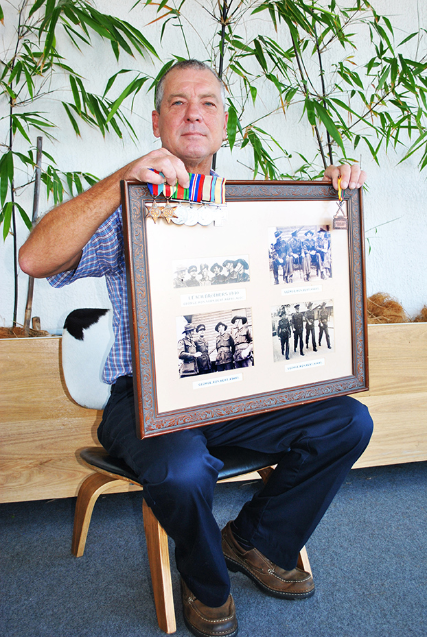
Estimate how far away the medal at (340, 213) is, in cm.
106.5
